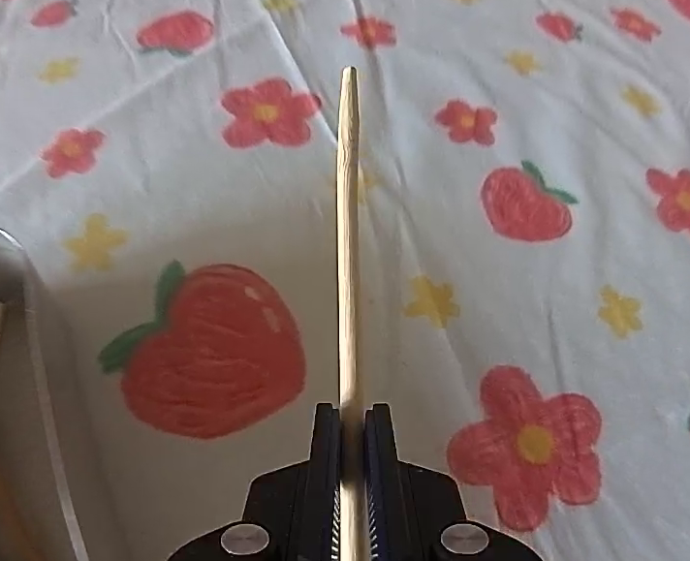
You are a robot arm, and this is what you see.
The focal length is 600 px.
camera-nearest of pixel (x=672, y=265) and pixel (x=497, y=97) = pixel (x=672, y=265)
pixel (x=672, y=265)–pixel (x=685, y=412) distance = 3.2 inches
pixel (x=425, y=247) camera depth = 10.8 inches
